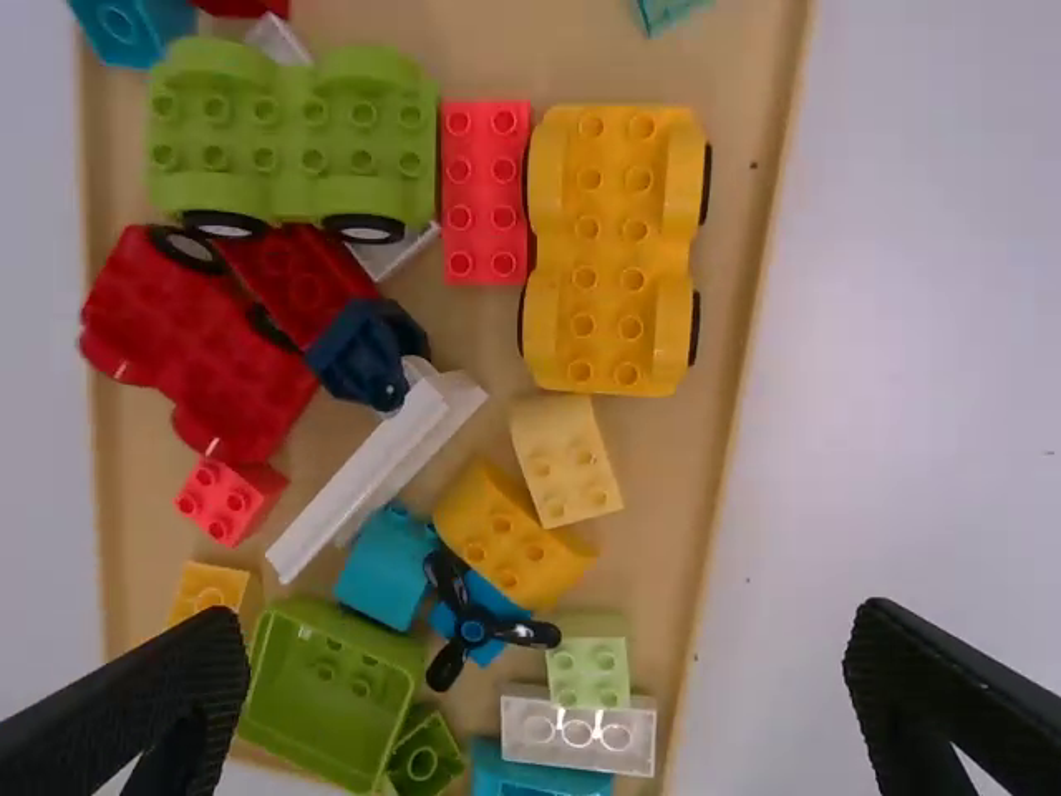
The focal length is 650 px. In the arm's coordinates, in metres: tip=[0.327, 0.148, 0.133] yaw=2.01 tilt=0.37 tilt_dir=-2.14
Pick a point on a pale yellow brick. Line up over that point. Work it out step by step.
Pale yellow brick: at (564, 461)
Where the gripper would land: (630, 432)
Gap right in the picture: about -0.023 m
Gap up in the picture: about -0.008 m
Picture right, in the arm's axes = (cos(yaw), sin(yaw)) = (cos(2.01), sin(2.01)) = (-0.425, 0.905)
Picture up, in the arm's axes = (-sin(yaw), cos(yaw)) = (-0.905, -0.425)
Move = gap right * picture right + gap up * picture up = -0.023 * (-0.425, 0.905) + (-0.008) * (-0.905, -0.425) = (0.017, -0.017) m
Goal = tip + move = (0.327, 0.148) + (0.017, -0.017) = (0.344, 0.131) m
Length of the move = sqrt(0.017^2 + (-0.017)^2) = 0.024 m
Lined up already (within 0.02 m)? 0.024 >= 0.02, so no
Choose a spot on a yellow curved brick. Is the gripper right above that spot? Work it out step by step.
Yellow curved brick: at (508, 539)
Where the gripper would land: (630, 432)
Gap right in the picture: about -0.044 m
Gap up in the picture: about -0.039 m
Picture right, in the arm's axes = (cos(yaw), sin(yaw)) = (cos(2.01), sin(2.01)) = (-0.425, 0.905)
Picture up, in the arm's axes = (-sin(yaw), cos(yaw)) = (-0.905, -0.425)
Move = gap right * picture right + gap up * picture up = -0.044 * (-0.425, 0.905) + (-0.039) * (-0.905, -0.425) = (0.054, -0.023) m
Goal = tip + move = (0.327, 0.148) + (0.054, -0.023) = (0.381, 0.125) m
Length of the move = sqrt(0.054^2 + (-0.023)^2) = 0.059 m
Lined up (within 0.02 m)? 0.059 >= 0.02, so no
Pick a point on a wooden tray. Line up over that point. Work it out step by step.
Wooden tray: at (680, 481)
Where the gripper would land: (630, 432)
Gap right in the picture: about 0.020 m
Gap up in the picture: about -0.019 m
Picture right, in the arm's axes = (cos(yaw), sin(yaw)) = (cos(2.01), sin(2.01)) = (-0.425, 0.905)
Picture up, in the arm's axes = (-sin(yaw), cos(yaw)) = (-0.905, -0.425)
Move = gap right * picture right + gap up * picture up = 0.020 * (-0.425, 0.905) + (-0.019) * (-0.905, -0.425) = (0.009, 0.026) m
Goal = tip + move = (0.327, 0.148) + (0.009, 0.026) = (0.336, 0.174) m
Length of the move = sqrt(0.009^2 + 0.026^2) = 0.028 m
Lined up already (within 0.02 m)? 0.028 >= 0.02, so no
